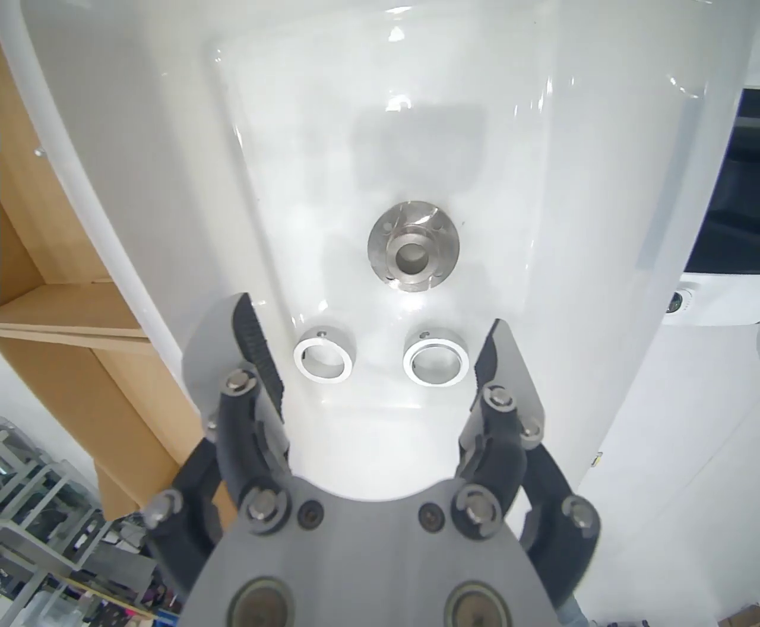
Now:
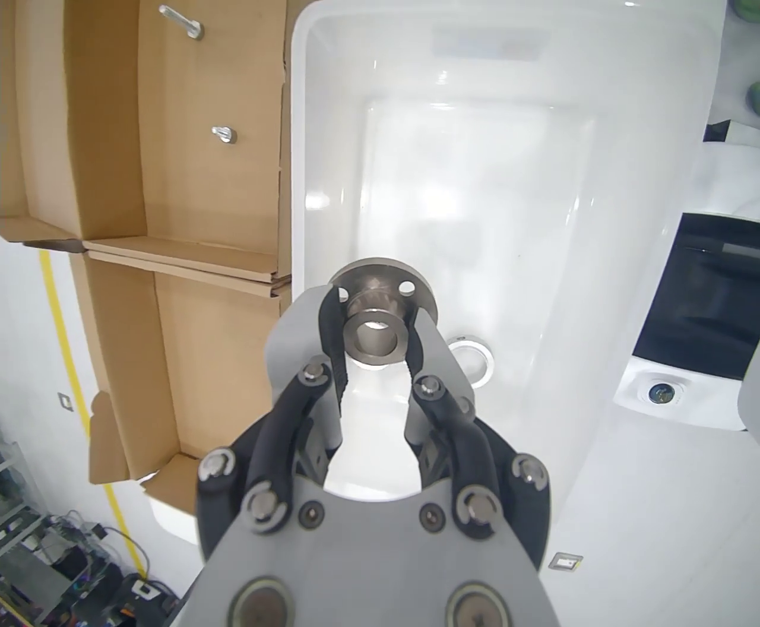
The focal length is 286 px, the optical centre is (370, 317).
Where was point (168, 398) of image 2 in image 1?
[149, 433]
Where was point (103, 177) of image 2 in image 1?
out of view
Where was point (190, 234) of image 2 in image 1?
[83, 274]
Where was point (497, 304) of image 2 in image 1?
[457, 289]
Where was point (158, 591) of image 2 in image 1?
hidden
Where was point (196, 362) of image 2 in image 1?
[156, 398]
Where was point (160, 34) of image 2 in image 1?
out of view
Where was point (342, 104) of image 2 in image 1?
[177, 60]
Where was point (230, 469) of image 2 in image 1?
on the gripper
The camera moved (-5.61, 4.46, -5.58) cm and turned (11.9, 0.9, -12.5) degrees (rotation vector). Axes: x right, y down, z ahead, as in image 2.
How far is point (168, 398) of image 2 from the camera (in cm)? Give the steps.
In image 1: (149, 433)
Lens distortion: too large to triangulate
Depth by eye: about 38.1 cm
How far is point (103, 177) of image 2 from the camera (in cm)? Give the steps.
In image 1: out of view, so can't triangulate
Depth by eye: about 25.8 cm
